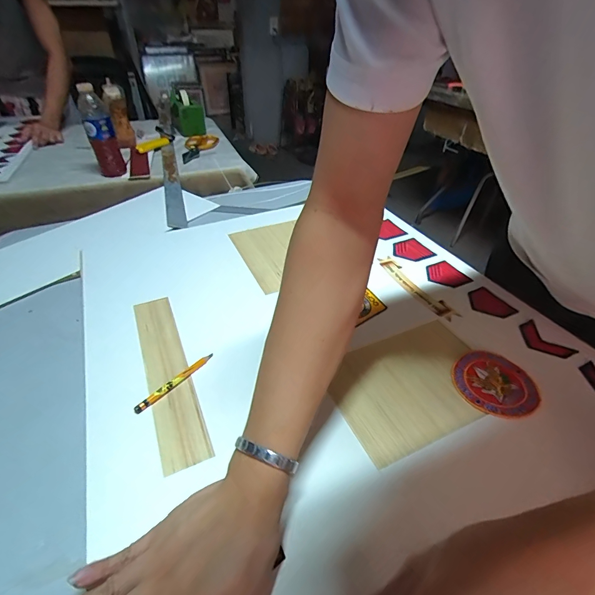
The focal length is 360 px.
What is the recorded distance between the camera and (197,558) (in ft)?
0.820

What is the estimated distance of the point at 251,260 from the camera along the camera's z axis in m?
0.625

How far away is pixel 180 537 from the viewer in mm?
264

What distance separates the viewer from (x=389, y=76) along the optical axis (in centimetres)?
23.3

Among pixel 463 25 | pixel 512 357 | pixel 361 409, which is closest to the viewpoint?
pixel 463 25

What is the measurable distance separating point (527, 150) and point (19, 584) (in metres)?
0.486

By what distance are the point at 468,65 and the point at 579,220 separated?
5.12 inches

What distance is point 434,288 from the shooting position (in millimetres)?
554

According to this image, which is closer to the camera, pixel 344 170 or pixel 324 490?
pixel 344 170

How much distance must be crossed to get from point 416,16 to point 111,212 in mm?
722

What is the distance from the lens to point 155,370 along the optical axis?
42.6cm

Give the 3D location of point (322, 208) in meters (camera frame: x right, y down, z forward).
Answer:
(0.021, -0.076, 0.303)

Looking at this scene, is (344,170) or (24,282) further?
(24,282)

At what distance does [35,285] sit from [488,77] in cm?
85.3

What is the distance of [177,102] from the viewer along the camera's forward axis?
1174 millimetres

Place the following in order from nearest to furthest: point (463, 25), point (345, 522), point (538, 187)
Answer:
point (463, 25) < point (538, 187) < point (345, 522)

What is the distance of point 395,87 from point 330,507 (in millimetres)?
332

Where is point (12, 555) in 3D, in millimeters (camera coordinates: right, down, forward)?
(-229, 207, 287)

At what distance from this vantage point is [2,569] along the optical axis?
27.9cm

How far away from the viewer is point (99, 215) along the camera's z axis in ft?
2.452

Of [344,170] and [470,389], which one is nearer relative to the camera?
[344,170]

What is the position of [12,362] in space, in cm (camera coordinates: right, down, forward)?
(-36.6, 8.4, 45.9)
